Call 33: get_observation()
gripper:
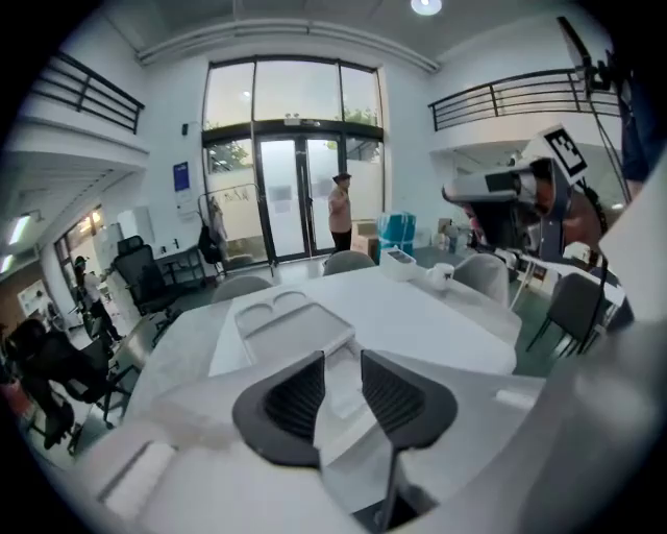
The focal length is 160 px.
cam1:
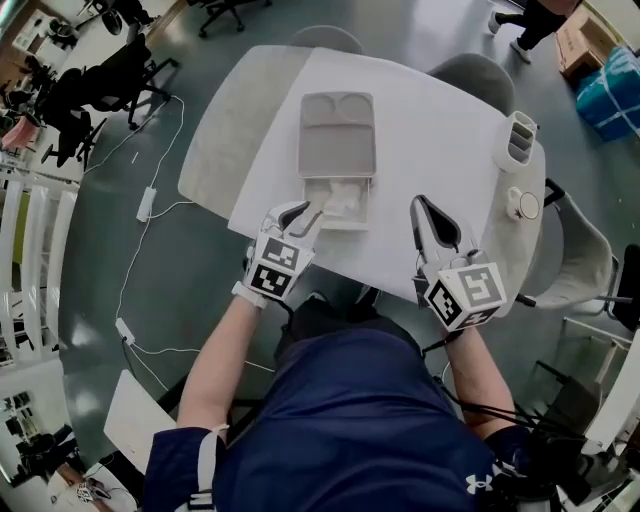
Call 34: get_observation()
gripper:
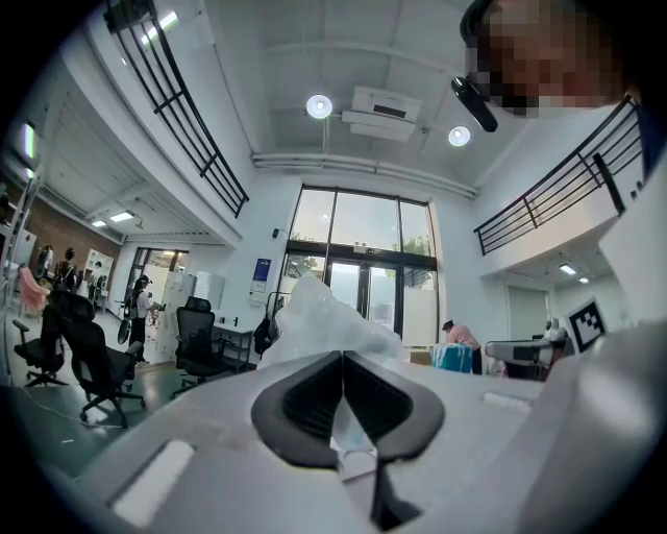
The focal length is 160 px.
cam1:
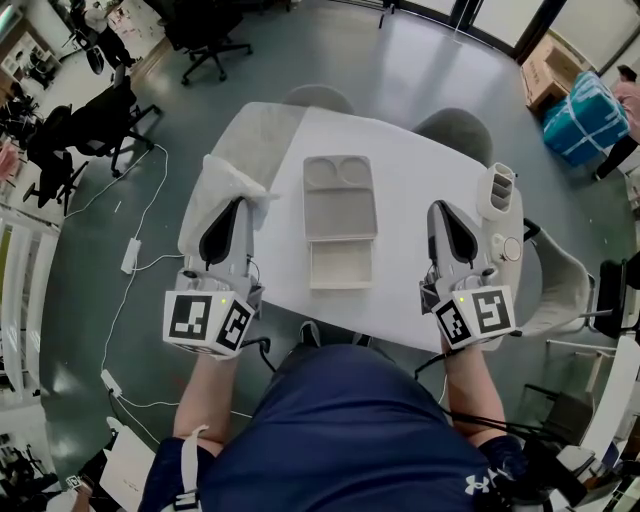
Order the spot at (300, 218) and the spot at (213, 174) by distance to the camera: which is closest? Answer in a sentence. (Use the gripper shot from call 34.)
Weighing the spot at (300, 218) against the spot at (213, 174) for camera distance, the nearer is the spot at (213, 174).
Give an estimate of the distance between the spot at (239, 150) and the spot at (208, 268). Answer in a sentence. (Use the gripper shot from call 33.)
Measured in 3D, the distance from the spot at (239, 150) to the spot at (208, 268) is 6.6 feet.
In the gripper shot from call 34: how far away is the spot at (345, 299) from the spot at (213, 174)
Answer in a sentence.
Measured in 3D, the distance from the spot at (213, 174) to the spot at (345, 299) is 10.7 feet.
